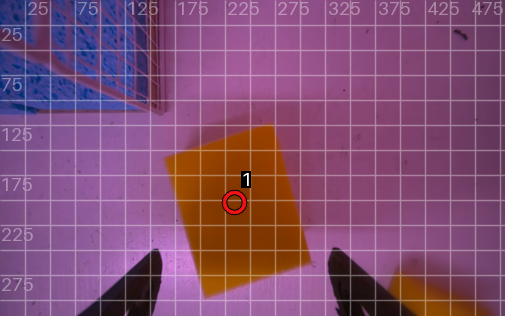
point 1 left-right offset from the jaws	Left by 0.3 cm
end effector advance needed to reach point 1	2.6 cm
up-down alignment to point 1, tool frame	Up by 1.4 cm
